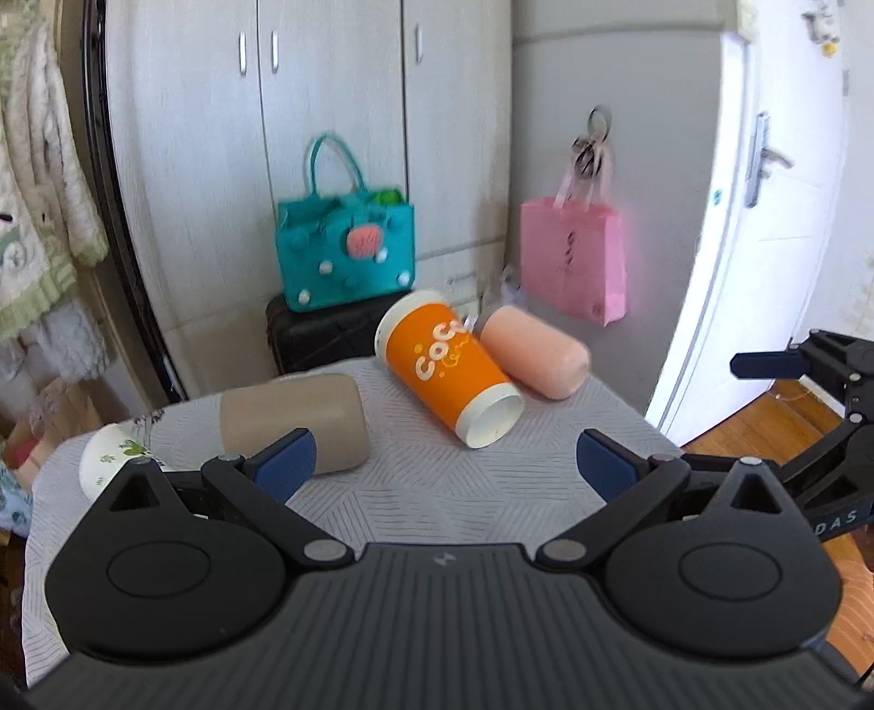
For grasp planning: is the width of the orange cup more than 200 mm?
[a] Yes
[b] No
[b] No
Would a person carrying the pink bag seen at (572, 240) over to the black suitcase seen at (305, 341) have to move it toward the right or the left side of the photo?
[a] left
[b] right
[a] left
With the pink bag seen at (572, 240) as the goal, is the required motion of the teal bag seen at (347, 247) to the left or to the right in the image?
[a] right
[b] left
[a] right
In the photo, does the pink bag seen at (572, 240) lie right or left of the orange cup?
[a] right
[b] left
[a] right
